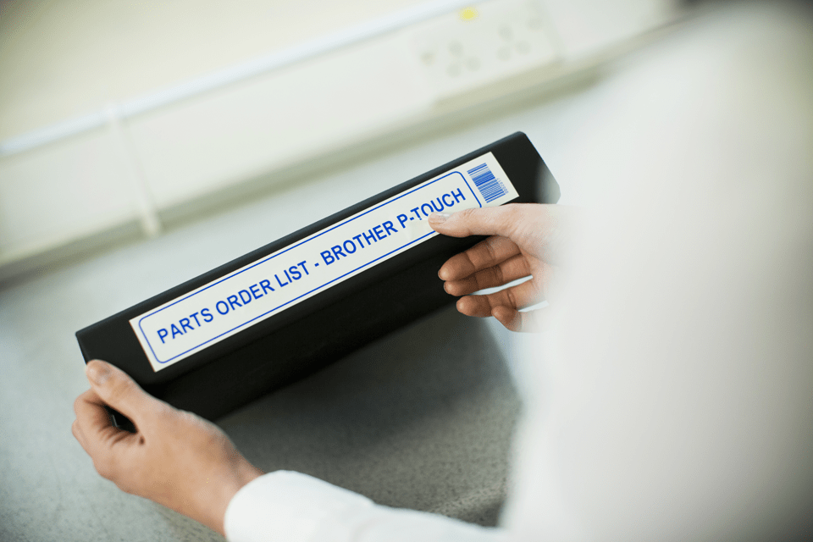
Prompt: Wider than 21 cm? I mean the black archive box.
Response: no

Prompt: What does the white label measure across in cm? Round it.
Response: 3

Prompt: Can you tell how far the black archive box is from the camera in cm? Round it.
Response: 33

